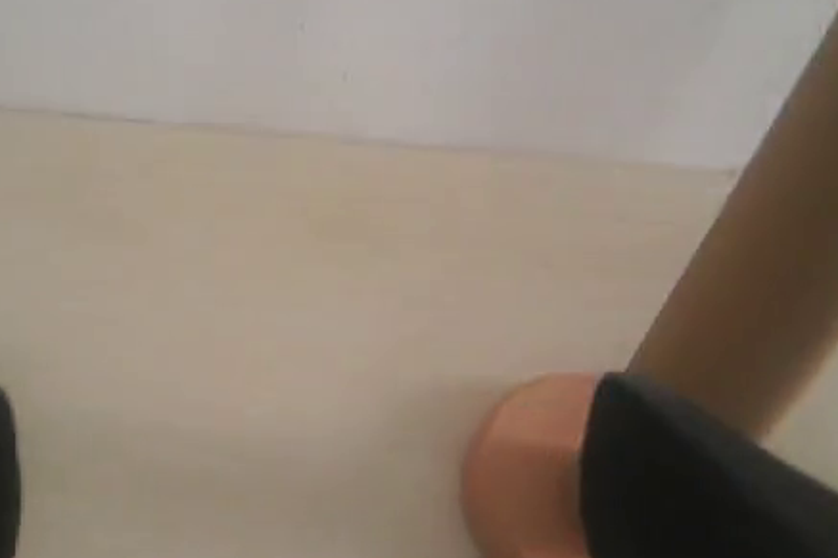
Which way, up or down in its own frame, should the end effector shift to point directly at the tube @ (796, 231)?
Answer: Down.
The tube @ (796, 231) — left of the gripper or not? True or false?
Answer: False.
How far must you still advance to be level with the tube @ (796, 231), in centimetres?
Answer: 16.5 centimetres.
